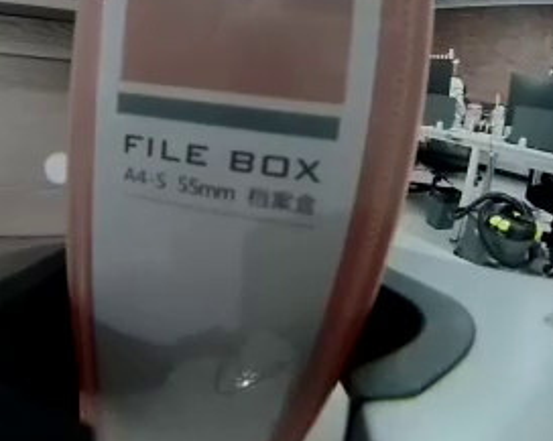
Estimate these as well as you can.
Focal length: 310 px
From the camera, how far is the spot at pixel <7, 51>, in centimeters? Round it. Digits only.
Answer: 25
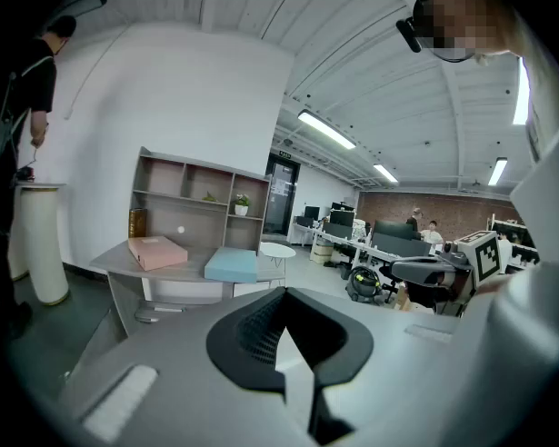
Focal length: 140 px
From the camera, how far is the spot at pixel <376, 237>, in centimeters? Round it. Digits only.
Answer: 189
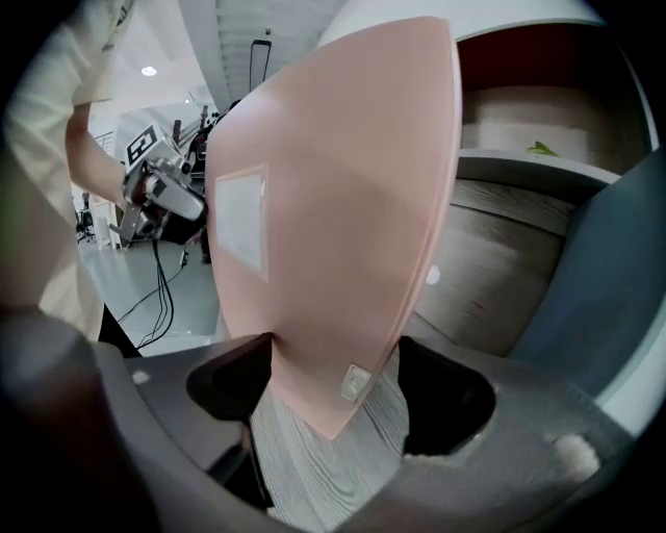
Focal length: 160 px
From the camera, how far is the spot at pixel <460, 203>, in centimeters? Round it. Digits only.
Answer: 25
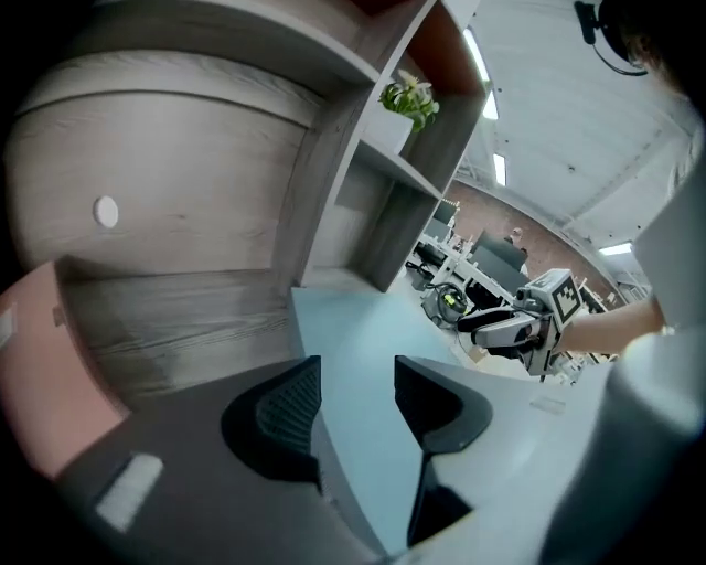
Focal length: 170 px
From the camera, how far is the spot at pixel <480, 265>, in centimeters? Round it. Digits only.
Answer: 170
